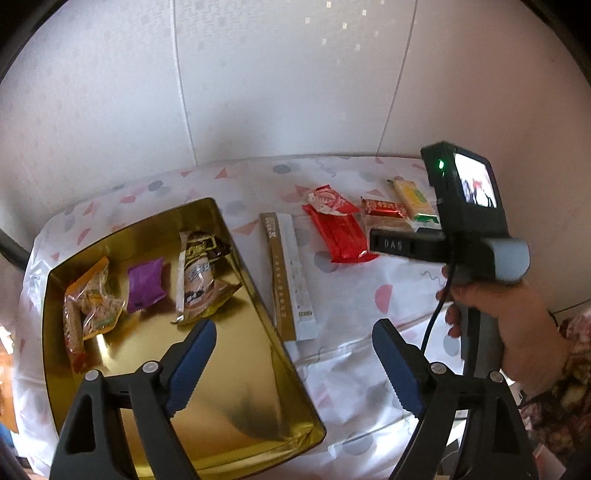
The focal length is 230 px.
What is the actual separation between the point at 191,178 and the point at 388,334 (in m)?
0.36

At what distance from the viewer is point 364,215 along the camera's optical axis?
29.2cm

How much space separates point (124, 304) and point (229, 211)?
0.599ft

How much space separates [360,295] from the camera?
0.795 feet

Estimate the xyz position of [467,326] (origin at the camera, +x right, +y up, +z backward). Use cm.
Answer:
(14.3, -5.8, -14.1)

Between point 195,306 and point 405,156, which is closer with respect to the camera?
point 195,306

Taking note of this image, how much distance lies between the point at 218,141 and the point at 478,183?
1.217ft

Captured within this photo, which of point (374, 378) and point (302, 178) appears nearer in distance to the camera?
point (374, 378)

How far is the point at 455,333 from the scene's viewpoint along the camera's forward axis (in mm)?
154

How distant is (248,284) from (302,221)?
0.13 meters

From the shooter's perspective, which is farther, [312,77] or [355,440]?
[312,77]

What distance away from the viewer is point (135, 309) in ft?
0.64

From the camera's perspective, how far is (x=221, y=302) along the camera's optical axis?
0.687 ft

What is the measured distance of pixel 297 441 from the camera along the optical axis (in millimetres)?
151

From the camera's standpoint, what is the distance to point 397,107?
0.34 m

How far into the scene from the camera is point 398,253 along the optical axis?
0.573 feet

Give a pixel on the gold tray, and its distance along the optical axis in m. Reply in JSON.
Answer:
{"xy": [229, 387], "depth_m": 0.180}

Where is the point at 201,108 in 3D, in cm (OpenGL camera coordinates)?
(-14.4, 23.0, -27.6)
